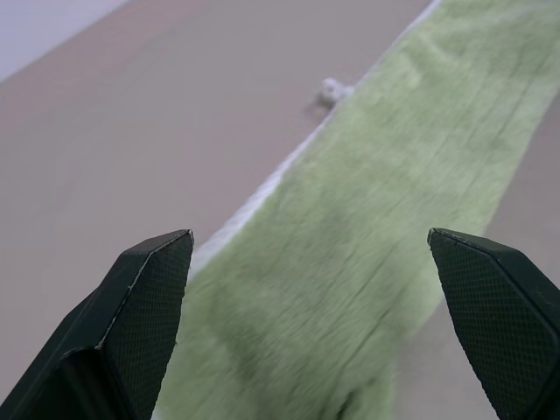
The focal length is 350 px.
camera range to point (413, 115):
20.3 centimeters.
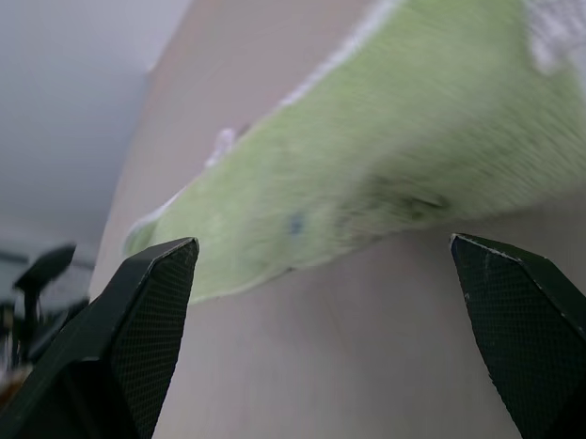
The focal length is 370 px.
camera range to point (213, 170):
28.2 centimeters.
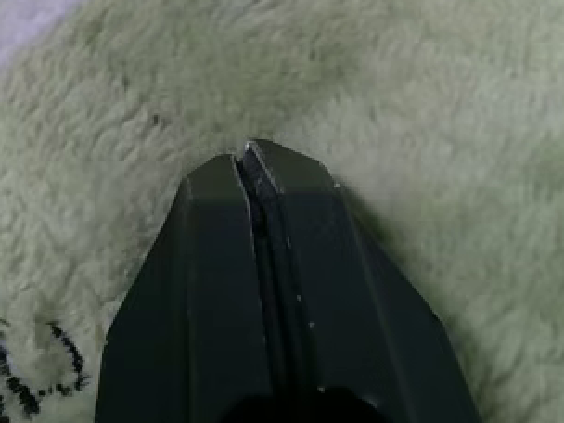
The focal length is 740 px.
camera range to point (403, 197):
9.3 centimeters.
